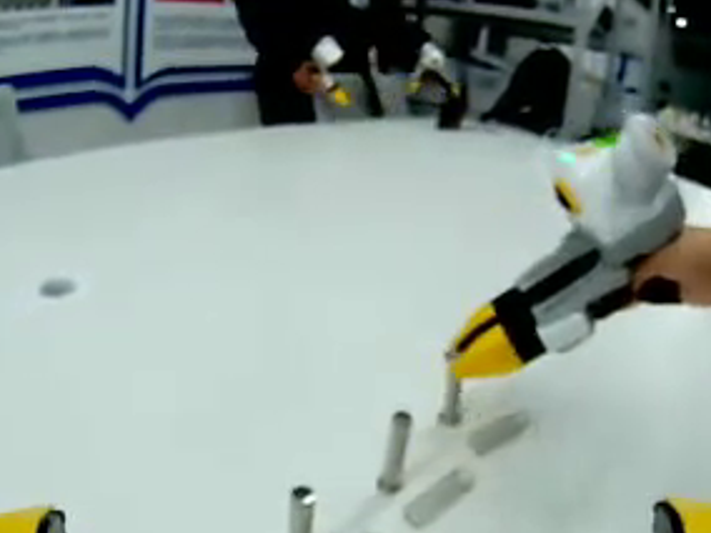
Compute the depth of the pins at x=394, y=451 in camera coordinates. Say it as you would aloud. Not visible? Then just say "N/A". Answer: Twenty-nine centimetres
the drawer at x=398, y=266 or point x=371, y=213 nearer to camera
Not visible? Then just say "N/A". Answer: N/A
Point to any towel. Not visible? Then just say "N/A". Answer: N/A
